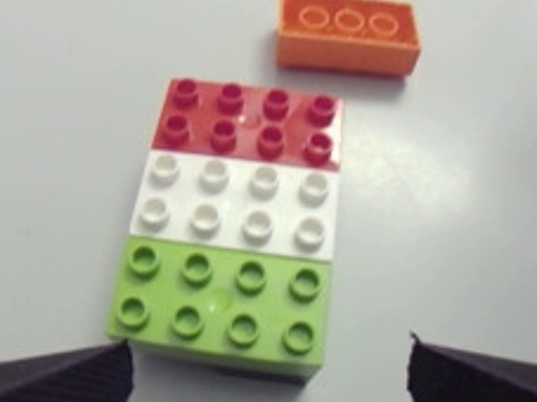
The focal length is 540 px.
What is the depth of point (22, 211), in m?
0.203
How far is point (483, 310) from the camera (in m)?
0.194
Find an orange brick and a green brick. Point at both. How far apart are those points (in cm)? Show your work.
Orange brick: pixel (346, 34), depth ≈ 22.9 cm
Green brick: pixel (225, 306), depth ≈ 15.3 cm
Offset across the image ≈ 11.7 cm
Depth offset = 22.9 - 15.3 = 7.6 cm
Total distance = √(offset across the image² + depth offset²) = √(11.7² + 7.6²) = 14.0 cm
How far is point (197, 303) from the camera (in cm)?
15.2
